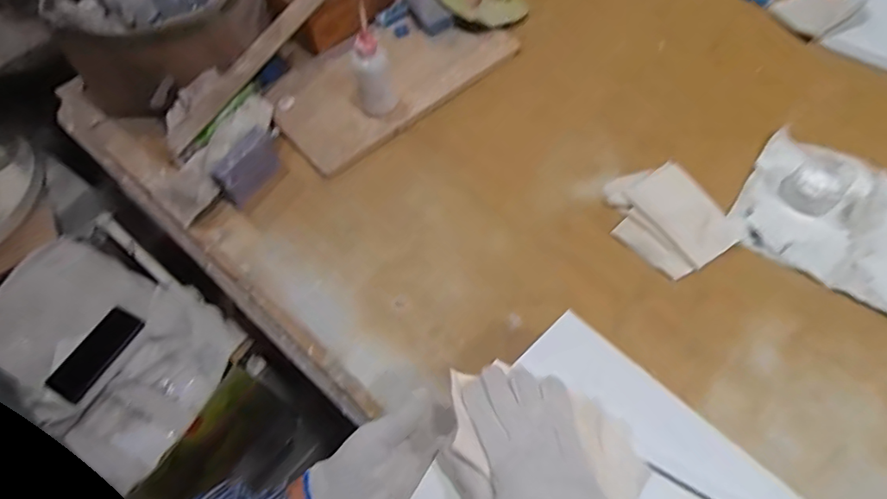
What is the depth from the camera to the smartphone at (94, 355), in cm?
91.1
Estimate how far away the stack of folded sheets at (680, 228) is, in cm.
69.1
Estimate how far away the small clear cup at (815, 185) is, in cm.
68.9
